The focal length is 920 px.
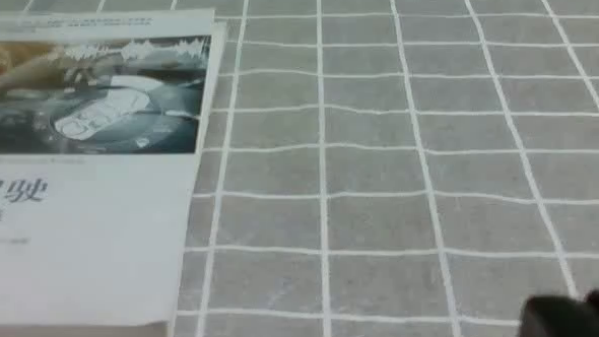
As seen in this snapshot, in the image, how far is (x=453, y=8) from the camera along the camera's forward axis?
1.901 ft

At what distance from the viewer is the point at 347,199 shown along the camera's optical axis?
0.412 m

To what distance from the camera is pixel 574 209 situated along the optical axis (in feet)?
1.341

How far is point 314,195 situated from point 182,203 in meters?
0.075

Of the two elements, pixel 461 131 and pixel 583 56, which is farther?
pixel 583 56

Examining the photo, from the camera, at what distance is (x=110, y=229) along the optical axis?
348mm

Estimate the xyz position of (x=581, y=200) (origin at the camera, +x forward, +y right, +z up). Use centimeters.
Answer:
(41.5, 12.3, -1.4)

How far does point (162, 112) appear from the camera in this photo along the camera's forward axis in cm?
42.0

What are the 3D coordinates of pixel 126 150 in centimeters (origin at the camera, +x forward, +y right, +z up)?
(39.1, -7.4, 0.8)

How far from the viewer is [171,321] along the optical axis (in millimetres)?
311

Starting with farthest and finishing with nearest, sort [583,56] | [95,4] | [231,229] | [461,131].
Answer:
1. [95,4]
2. [583,56]
3. [461,131]
4. [231,229]

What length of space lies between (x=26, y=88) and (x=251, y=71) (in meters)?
0.130

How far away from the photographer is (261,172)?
428mm

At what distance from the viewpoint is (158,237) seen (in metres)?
0.345

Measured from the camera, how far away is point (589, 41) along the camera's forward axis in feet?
1.775

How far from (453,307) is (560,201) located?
3.48 inches

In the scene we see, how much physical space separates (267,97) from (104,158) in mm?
125

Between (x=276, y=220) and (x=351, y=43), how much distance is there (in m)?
0.177

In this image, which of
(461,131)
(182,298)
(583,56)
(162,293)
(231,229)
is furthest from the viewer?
(583,56)

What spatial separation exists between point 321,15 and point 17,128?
0.230 meters

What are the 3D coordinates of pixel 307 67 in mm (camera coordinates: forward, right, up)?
(514, 4, 57)

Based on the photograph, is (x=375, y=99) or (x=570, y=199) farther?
(x=375, y=99)

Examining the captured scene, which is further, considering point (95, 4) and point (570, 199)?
point (95, 4)
